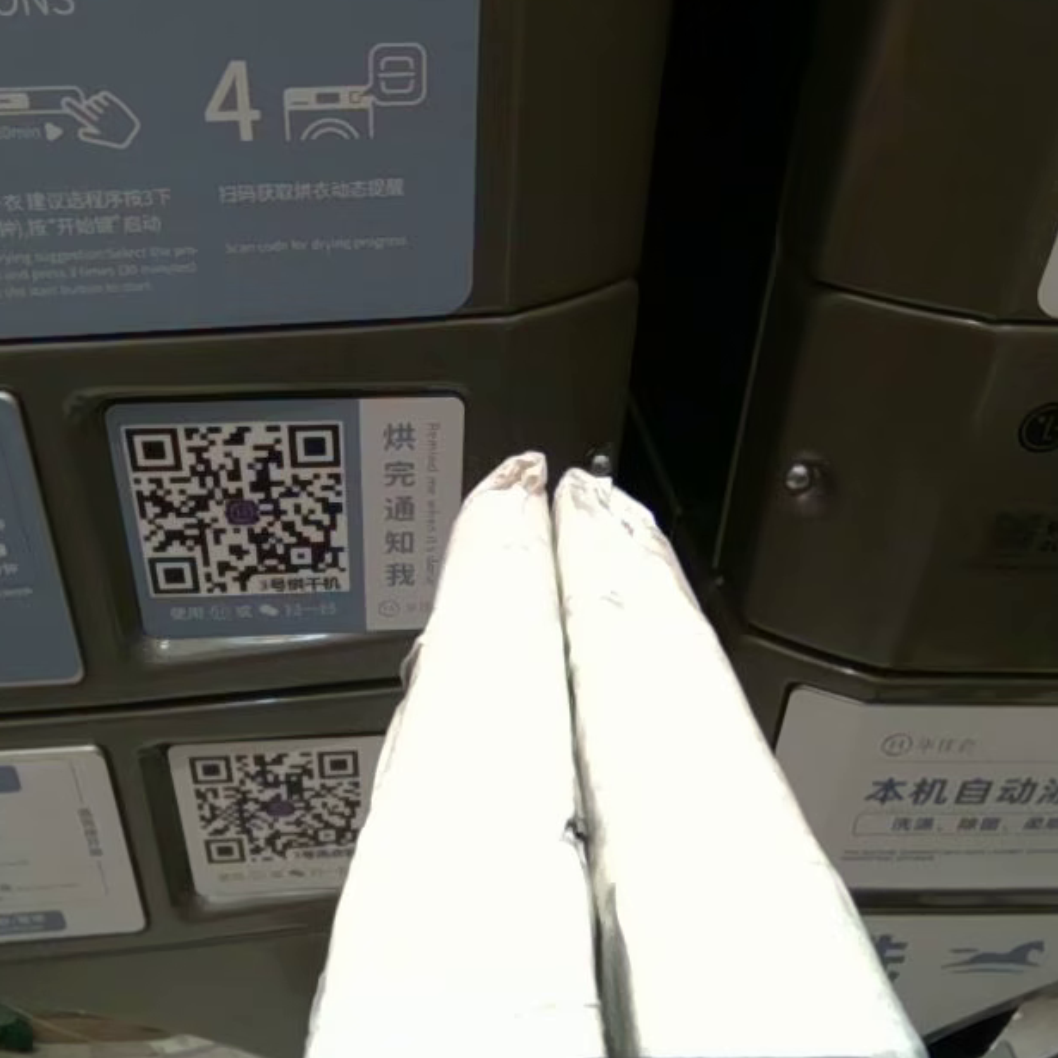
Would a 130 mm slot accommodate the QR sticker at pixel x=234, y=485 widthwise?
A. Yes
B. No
A

